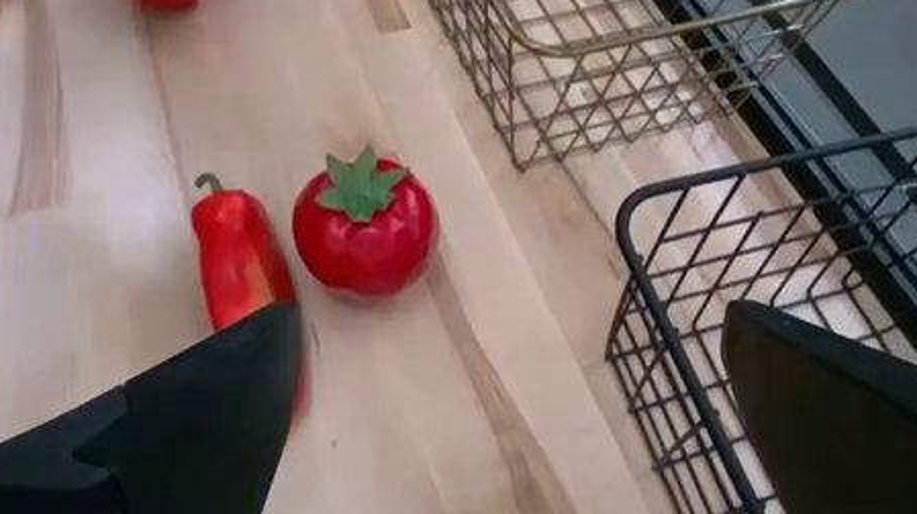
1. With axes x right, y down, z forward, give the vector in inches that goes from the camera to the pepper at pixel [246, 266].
(-4.0, 0.8, 12.2)
